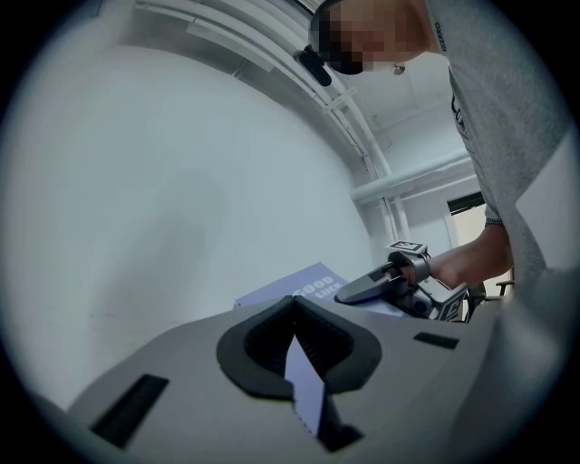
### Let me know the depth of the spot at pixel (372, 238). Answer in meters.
Roughly 1.776 meters.

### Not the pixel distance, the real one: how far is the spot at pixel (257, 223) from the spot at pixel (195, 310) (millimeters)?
Somewhere around 417 millimeters.

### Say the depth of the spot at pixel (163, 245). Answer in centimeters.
Estimated at 32.7 centimeters.

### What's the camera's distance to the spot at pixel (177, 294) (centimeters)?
Somewhere near 32.1 centimeters.

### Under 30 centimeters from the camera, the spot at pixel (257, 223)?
nope

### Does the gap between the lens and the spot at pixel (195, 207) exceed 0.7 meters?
nope

